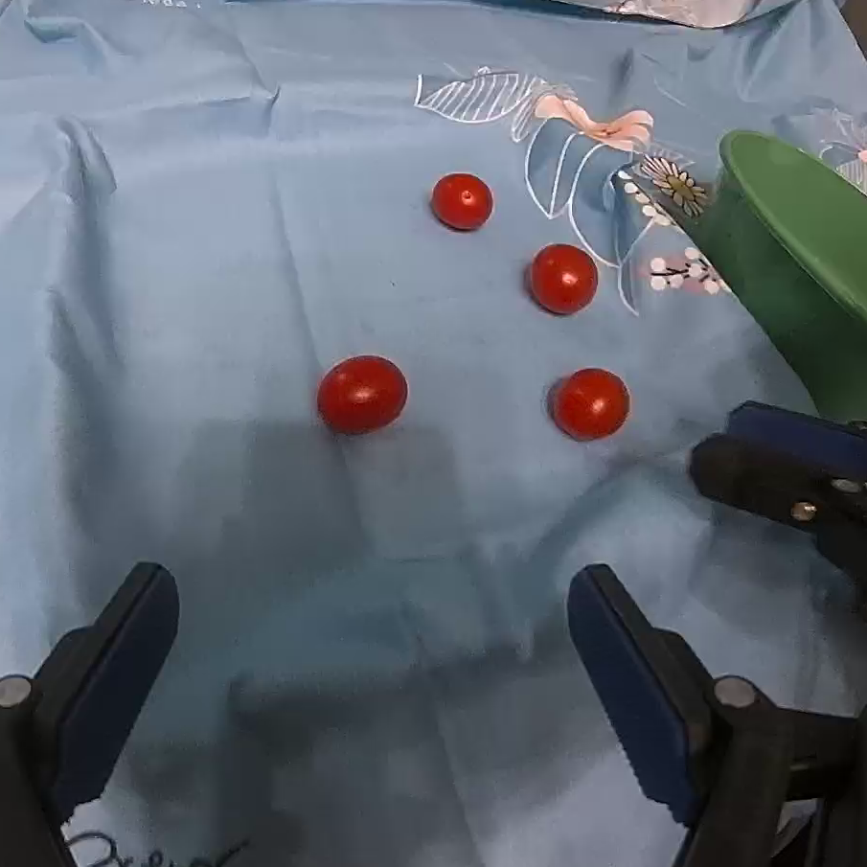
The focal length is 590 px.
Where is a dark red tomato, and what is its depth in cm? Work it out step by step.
Location: (359, 398)
Opposite edges: (317, 408), (405, 381)
Apparent size = sqrt((405 - 317)^2 + (408 - 381)^2) = 92 px
Actual size: about 3.0 cm
Depth = focal length * actual size / apparent size = 590 * 3.0 / 92 = 19.2 cm
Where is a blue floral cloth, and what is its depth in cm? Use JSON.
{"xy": [8, 332], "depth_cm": 17.9}
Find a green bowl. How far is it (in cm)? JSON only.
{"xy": [849, 298], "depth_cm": 17.9}
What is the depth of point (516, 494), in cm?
19.5
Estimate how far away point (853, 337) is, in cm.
18.6
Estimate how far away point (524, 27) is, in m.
0.473
